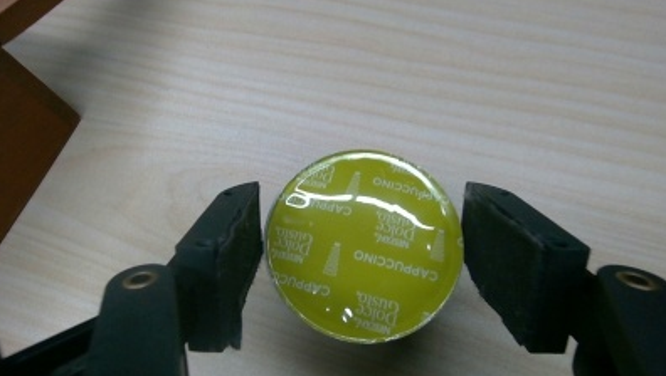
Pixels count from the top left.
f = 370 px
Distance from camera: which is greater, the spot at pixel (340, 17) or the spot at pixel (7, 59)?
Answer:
the spot at pixel (340, 17)
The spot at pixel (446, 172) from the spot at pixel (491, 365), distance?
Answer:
about 6.8 centimeters
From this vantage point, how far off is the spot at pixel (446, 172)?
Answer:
about 14.4 centimeters
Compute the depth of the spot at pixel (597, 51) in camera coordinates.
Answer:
about 16.5 centimeters
